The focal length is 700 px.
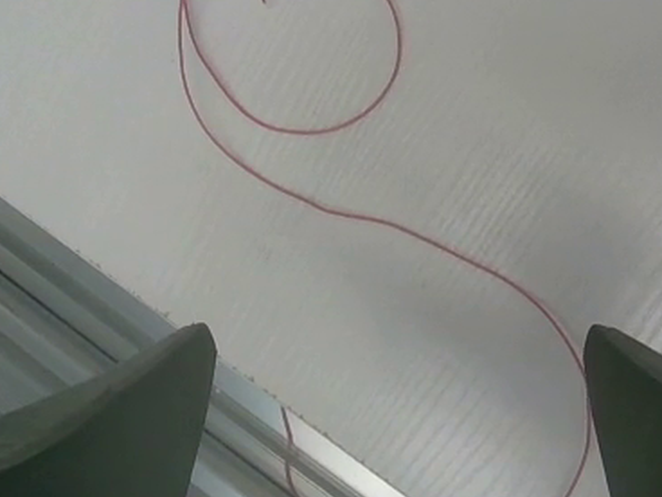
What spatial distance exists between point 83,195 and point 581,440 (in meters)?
0.228

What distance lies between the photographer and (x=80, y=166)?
1.015 ft

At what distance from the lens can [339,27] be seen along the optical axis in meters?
0.277

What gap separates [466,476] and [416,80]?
0.505 feet

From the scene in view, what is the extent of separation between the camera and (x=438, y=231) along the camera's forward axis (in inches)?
10.41

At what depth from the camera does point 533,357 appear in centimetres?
25.4

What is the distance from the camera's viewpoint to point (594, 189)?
0.815ft

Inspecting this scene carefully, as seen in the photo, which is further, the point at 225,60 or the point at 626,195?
the point at 225,60

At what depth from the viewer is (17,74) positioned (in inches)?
12.53

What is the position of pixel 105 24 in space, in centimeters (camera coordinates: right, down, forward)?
(-9.5, -9.5, 30.6)

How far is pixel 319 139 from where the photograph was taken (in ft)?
0.914

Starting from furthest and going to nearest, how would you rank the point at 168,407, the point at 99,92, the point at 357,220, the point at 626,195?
the point at 99,92, the point at 357,220, the point at 626,195, the point at 168,407

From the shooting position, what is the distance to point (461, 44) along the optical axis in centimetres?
26.4

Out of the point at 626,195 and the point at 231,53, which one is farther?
the point at 231,53

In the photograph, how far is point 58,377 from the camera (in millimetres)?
312

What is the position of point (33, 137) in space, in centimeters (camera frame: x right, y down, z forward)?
(-12.8, -4.8, 31.6)

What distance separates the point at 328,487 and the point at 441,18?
19.0cm

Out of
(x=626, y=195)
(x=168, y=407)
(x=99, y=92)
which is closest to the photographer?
(x=168, y=407)

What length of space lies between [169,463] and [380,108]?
179mm

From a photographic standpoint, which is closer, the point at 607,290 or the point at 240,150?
the point at 607,290

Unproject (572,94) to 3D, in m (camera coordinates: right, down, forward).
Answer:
(0.090, -0.057, 0.251)

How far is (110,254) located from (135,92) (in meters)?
0.069

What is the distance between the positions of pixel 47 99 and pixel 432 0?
0.170 m
